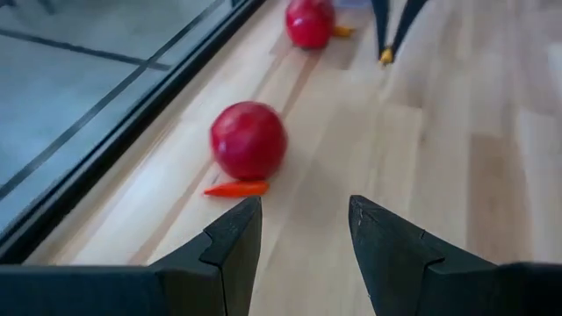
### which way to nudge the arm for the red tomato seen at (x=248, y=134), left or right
Left

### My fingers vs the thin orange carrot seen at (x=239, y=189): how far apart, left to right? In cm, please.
4.8 centimeters left

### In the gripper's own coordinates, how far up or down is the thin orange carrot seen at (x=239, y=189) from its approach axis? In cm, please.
5.1 centimeters down

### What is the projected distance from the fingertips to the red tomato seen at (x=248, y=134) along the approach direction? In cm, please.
11.9 centimeters

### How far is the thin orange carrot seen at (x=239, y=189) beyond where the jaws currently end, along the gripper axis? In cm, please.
12.5 centimeters

